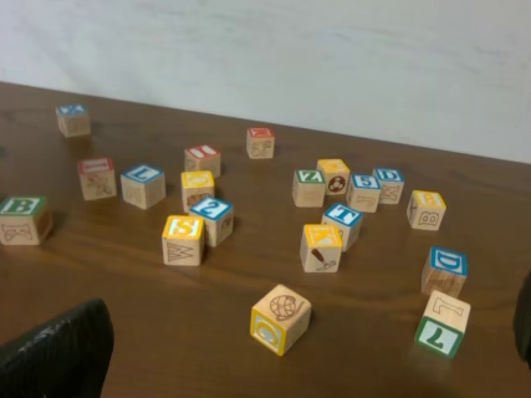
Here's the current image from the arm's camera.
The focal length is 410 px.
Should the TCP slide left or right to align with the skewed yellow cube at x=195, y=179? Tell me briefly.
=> Should be left.
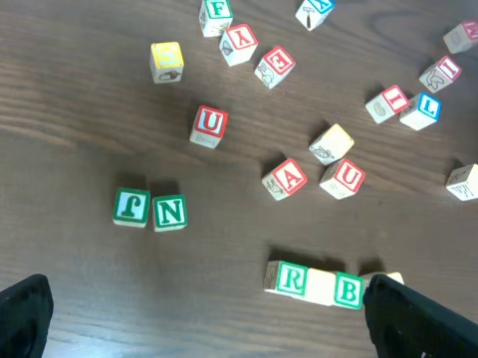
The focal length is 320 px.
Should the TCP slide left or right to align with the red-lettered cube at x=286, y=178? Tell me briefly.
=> Should be right.
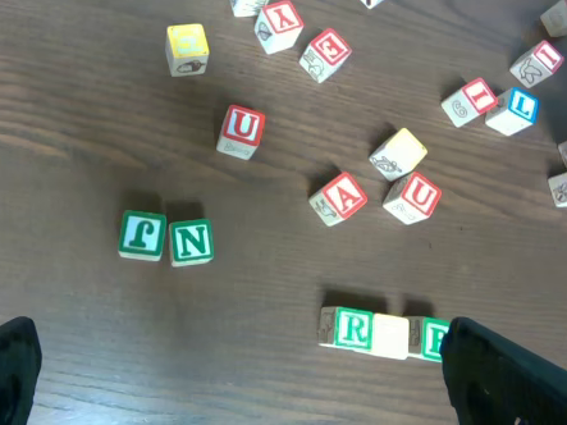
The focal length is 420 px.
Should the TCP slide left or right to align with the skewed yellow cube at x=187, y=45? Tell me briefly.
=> Should be left.
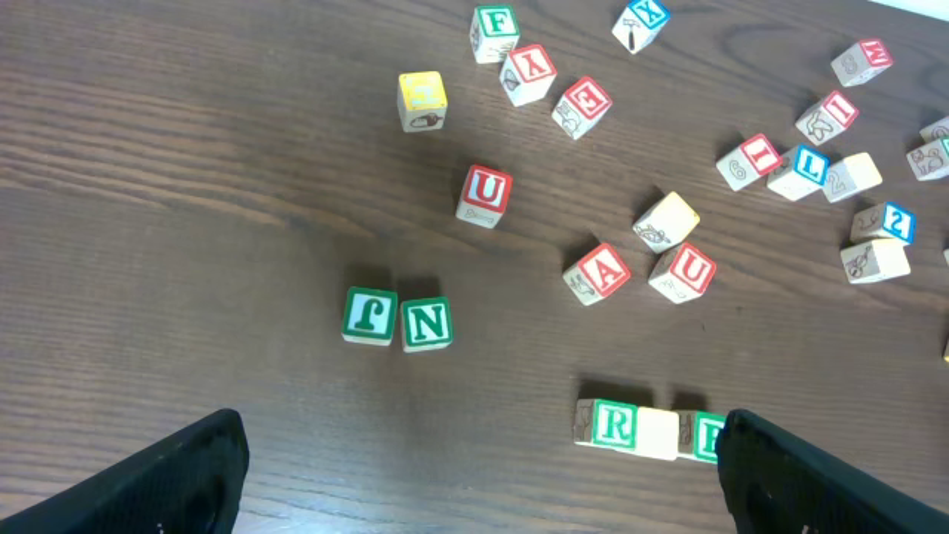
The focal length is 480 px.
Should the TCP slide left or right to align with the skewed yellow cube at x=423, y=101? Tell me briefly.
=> Should be left.
